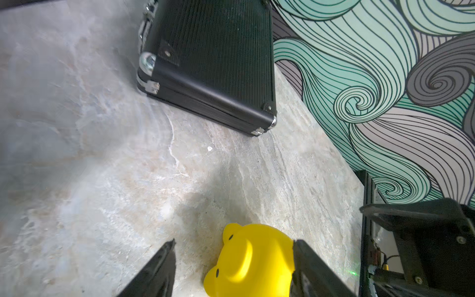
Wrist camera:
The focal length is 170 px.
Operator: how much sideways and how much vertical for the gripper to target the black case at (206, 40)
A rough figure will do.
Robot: 0.04 metres to the left and 0.11 metres up, then it's aligned.
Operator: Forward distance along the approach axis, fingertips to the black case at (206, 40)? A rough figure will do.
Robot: Around 0.22 metres to go.
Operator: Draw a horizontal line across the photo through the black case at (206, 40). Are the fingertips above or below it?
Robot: In the photo, the fingertips are below the black case at (206, 40).
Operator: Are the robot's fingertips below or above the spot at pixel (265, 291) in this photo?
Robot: In the photo, the robot's fingertips are above the spot at pixel (265, 291).
